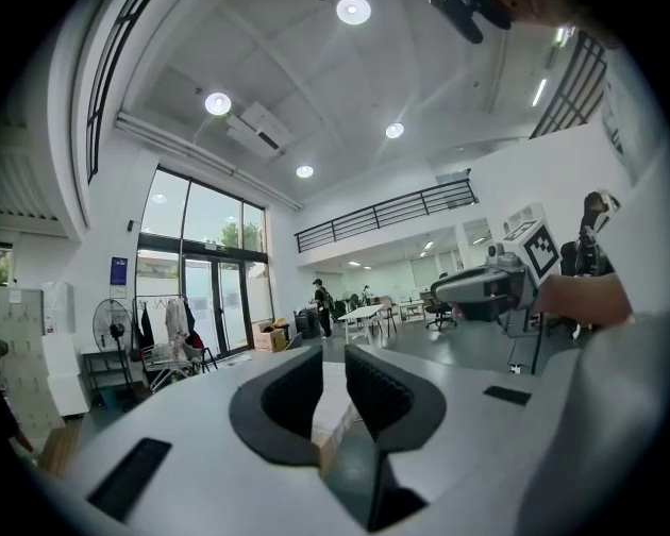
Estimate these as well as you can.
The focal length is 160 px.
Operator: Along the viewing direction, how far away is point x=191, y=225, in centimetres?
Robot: 297.3 cm
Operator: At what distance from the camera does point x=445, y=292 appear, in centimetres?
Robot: 18.9 cm
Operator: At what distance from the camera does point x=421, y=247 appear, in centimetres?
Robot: 574.2 cm
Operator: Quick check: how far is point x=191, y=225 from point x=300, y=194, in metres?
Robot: 4.311 m
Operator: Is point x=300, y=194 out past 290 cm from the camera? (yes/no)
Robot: yes
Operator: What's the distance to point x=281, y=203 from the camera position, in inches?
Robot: 224.5 in
